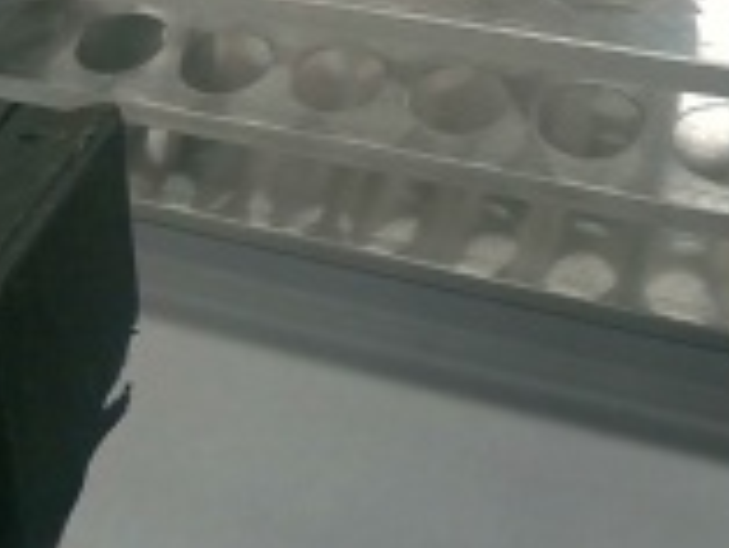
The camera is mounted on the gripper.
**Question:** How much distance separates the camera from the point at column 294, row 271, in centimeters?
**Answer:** 21.3 centimeters

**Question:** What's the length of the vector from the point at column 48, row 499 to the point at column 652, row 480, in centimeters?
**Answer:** 12.5 centimeters

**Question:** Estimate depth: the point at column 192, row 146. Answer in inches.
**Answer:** 8.1 inches

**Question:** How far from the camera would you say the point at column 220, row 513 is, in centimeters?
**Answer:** 18.2 centimeters

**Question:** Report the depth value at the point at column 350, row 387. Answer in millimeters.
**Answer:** 195 millimeters

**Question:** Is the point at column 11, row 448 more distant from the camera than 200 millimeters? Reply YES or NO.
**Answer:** NO

